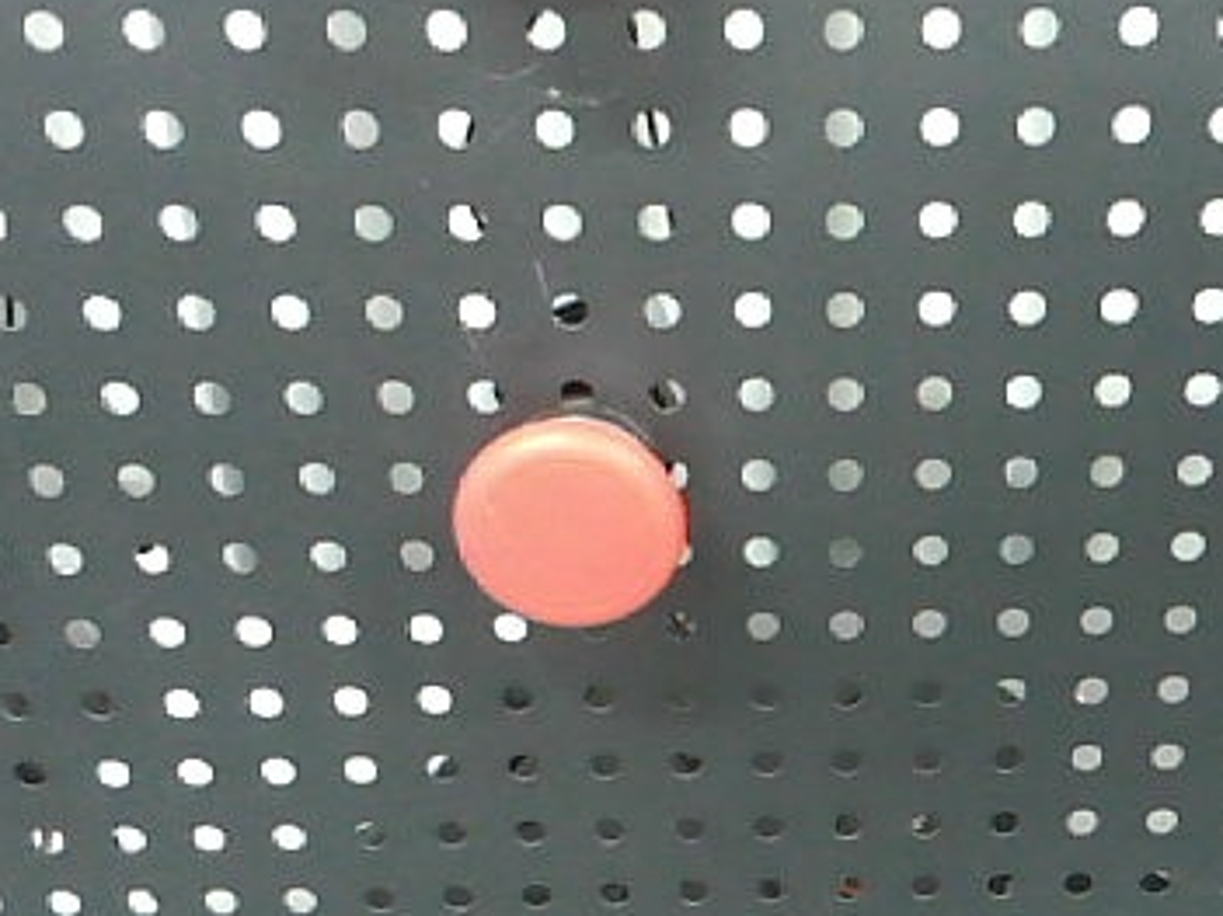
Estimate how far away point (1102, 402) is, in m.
0.304
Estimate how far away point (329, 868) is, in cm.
34.6
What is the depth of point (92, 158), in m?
0.283
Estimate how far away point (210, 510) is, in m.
0.311
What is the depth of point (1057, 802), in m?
0.342
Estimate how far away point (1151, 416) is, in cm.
30.4
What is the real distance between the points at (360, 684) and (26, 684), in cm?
6.4
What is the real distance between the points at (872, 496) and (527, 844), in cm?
10.3
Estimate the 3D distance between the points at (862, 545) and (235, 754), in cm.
13.0
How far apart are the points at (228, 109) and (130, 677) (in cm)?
11.3
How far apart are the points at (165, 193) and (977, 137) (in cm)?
13.5
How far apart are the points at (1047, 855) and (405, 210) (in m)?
0.176
